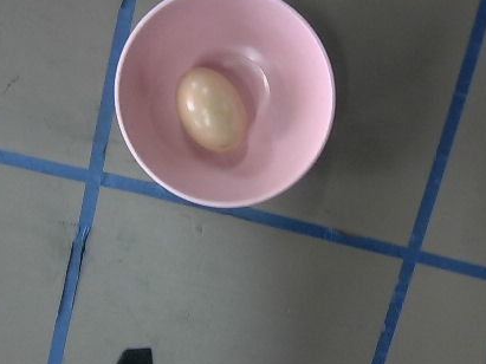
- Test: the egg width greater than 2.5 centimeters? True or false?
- true
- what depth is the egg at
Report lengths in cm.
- about 36 centimeters
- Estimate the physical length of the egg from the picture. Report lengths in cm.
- about 6 centimeters
